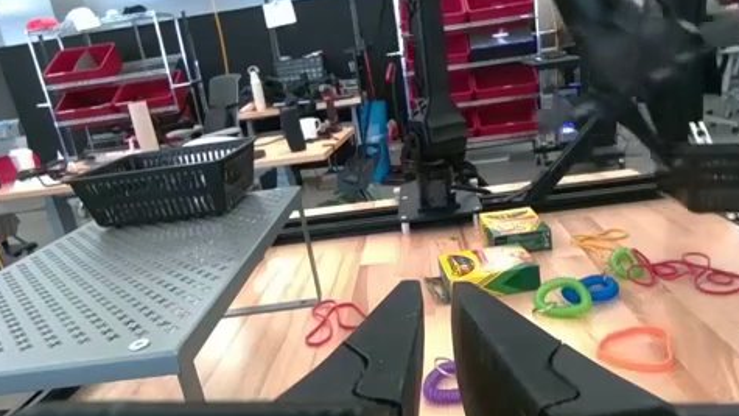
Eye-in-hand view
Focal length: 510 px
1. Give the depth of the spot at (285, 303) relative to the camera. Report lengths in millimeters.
596
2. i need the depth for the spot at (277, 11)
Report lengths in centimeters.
410.5
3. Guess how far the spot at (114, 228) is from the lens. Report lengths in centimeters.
47.8
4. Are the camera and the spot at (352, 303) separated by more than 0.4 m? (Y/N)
Y
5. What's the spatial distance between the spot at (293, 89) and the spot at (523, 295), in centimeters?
323.8
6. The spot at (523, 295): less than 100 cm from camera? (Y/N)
Y
